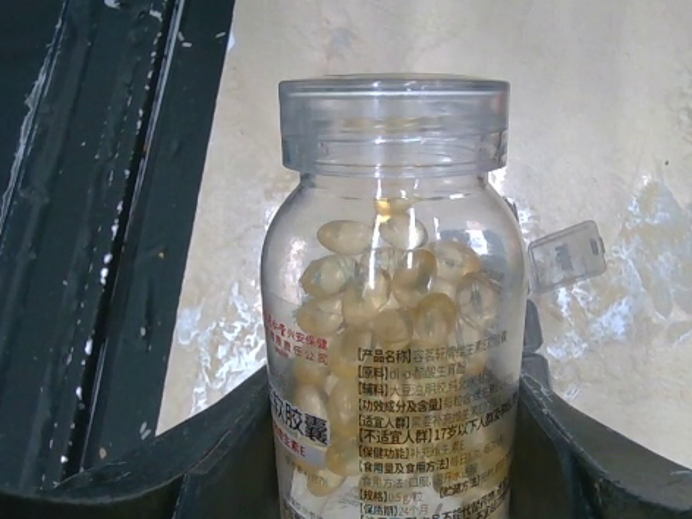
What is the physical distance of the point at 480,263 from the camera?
0.310 feet

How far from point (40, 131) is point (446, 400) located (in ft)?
1.119

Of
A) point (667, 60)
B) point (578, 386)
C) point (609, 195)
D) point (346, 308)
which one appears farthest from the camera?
point (667, 60)

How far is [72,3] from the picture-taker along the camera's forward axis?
1.275 ft

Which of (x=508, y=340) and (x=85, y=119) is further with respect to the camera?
(x=85, y=119)

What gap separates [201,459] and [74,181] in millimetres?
304

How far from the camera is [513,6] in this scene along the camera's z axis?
0.375 metres

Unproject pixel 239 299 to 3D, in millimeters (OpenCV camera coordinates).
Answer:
(-57, 22, 320)

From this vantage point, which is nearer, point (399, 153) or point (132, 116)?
point (399, 153)

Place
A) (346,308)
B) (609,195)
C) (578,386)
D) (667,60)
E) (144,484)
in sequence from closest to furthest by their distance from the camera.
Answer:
(144,484), (346,308), (578,386), (609,195), (667,60)

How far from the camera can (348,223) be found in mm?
92

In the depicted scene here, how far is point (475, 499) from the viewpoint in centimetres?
10.0

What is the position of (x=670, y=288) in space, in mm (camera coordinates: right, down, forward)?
(181, 15, 305)

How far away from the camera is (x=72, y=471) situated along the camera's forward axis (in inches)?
11.62

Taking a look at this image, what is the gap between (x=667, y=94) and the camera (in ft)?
1.136

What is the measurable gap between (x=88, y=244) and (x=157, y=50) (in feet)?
0.431

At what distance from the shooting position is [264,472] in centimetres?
10.8

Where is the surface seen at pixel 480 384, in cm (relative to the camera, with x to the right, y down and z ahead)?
(2.3, 2.2, 9.7)

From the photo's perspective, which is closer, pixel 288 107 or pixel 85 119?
pixel 288 107

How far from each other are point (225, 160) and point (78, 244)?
0.305 feet

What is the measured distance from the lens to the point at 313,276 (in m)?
0.095

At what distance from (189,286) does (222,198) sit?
0.055 metres

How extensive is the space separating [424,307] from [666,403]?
0.845 feet
